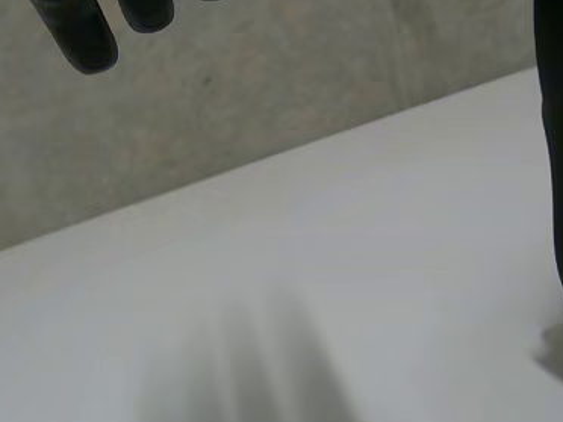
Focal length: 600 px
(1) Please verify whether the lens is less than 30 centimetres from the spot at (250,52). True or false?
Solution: false
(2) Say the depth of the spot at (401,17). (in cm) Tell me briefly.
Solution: Roughly 65.3 centimetres.
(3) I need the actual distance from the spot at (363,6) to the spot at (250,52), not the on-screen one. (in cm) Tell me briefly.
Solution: About 13.4 centimetres apart.
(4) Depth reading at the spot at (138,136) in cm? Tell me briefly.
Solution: 64.3 centimetres, roughly.
